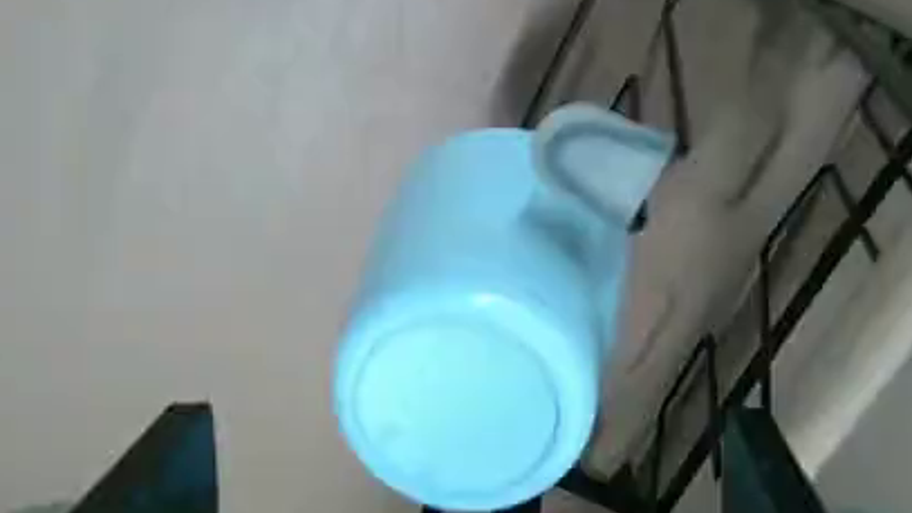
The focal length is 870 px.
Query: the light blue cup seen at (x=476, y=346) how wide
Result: approx. 5.6 cm
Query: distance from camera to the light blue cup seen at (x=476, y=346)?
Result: approx. 17.6 cm
